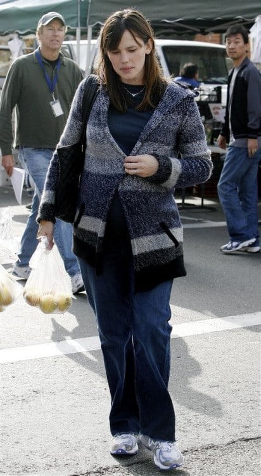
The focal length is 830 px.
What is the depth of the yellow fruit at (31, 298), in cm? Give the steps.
Endpoints: (24, 298), (39, 298)
Real span ≈ 7.3 cm
Apparent span = 39 − 24 = 15 px
Distance = focal length × real span / apparent span = 830 × 7.3 / 15 = 403.9 cm
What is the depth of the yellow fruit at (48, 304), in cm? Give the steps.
Endpoints: (48, 294), (48, 314)
Real span ≈ 9.1 cm
Apparent span = 314 − 294 = 20 px
Distance = focal length × real span / apparent span = 830 × 9.1 / 20 = 377.6 cm
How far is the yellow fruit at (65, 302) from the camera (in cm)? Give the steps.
Endpoints: (63, 293), (63, 312)
Real span ≈ 8.4 cm
Apparent span = 312 − 293 = 19 px
Distance = focal length × real span / apparent span = 830 × 8.4 / 19 = 366.9 cm
